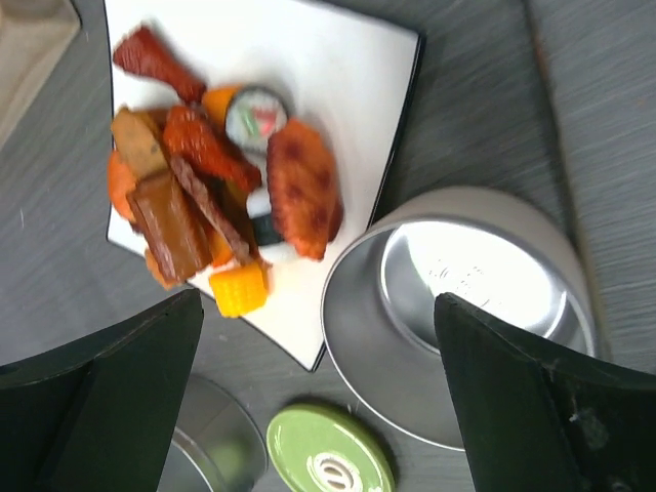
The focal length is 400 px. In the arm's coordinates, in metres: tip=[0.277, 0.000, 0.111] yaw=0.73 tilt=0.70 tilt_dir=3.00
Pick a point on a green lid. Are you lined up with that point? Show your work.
Green lid: at (322, 451)
Where the gripper would land if lowered straight down: (401, 228)
Error right in the picture ~ -0.054 m
Error up in the picture ~ -0.197 m
Picture right, in the arm's axes = (cos(yaw), sin(yaw)) = (cos(0.73), sin(0.73)) = (0.745, 0.667)
Picture up, in the arm's axes = (-sin(yaw), cos(yaw)) = (-0.667, 0.745)
Move = error right * picture right + error up * picture up = -0.054 * (0.745, 0.667) + (-0.197) * (-0.667, 0.745) = (0.091, -0.183) m
New position = tip + move = (0.277, 0.000) + (0.091, -0.183) = (0.368, -0.183) m
Length of the move = sqrt(0.091**2 + (-0.183)**2) = 0.204 m
Lined up (within 0.02 m)? 0.204 >= 0.02, so no
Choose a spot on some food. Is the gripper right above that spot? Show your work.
Food: at (301, 169)
Where the gripper would land if lowered straight down: (401, 228)
Error right in the picture ~ -0.044 m
Error up in the picture ~ 0.034 m
Picture right, in the arm's axes = (cos(yaw), sin(yaw)) = (cos(0.73), sin(0.73)) = (0.745, 0.667)
Picture up, in the arm's axes = (-sin(yaw), cos(yaw)) = (-0.667, 0.745)
Move = error right * picture right + error up * picture up = -0.044 * (0.745, 0.667) + 0.034 * (-0.667, 0.745) = (-0.055, -0.004) m
New position = tip + move = (0.277, 0.000) + (-0.055, -0.004) = (0.222, -0.004) m
Length of the move = sqrt((-0.055)**2 + (-0.004)**2) = 0.055 m
Lined up (within 0.02 m)? 0.055 >= 0.02, so no
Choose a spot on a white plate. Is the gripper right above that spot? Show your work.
White plate: at (342, 64)
Where the gripper would land if lowered straight down: (401, 228)
Error right in the picture ~ -0.030 m
Error up in the picture ~ 0.085 m
Picture right, in the arm's axes = (cos(yaw), sin(yaw)) = (cos(0.73), sin(0.73)) = (0.745, 0.667)
Picture up, in the arm's axes = (-sin(yaw), cos(yaw)) = (-0.667, 0.745)
Move = error right * picture right + error up * picture up = -0.030 * (0.745, 0.667) + 0.085 * (-0.667, 0.745) = (-0.079, 0.043) m
New position = tip + move = (0.277, 0.000) + (-0.079, 0.043) = (0.198, 0.043) m
Length of the move = sqrt((-0.079)**2 + 0.043**2) = 0.090 m
Lined up (within 0.02 m)? 0.090 >= 0.02, so no
